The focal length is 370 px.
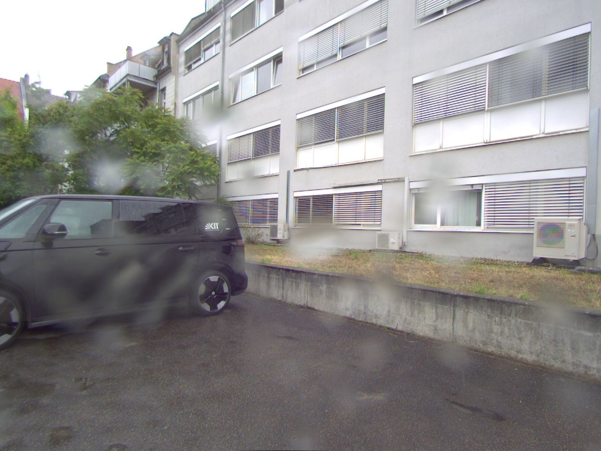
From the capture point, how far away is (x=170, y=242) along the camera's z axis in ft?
18.8

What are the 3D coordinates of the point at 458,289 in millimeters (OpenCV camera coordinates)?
(2090, 814, 4981)

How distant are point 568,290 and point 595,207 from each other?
4539 mm

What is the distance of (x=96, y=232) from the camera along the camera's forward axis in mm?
4977

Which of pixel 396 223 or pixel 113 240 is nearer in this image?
pixel 113 240

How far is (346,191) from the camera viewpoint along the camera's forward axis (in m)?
13.2

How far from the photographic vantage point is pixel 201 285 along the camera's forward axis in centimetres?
608

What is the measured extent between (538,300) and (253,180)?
45.7 ft

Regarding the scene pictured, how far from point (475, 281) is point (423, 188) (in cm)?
607

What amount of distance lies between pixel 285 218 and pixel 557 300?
1165cm

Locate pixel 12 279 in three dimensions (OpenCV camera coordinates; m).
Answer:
(-3.40, 0.61, 4.23)

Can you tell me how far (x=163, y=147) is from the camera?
1563 cm

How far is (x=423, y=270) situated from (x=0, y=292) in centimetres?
629

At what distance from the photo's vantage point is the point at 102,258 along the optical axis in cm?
494

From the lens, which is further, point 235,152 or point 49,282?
point 235,152

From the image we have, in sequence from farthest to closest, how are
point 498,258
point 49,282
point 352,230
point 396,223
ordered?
1. point 352,230
2. point 396,223
3. point 498,258
4. point 49,282

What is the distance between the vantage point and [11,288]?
426cm

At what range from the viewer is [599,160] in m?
8.20

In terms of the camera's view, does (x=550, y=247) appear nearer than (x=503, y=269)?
No

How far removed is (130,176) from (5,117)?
700 centimetres

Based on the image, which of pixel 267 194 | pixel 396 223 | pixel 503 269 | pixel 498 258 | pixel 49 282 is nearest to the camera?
pixel 49 282

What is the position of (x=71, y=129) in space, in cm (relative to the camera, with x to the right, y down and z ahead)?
(-988, -396, 1560)

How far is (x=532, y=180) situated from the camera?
9114 mm
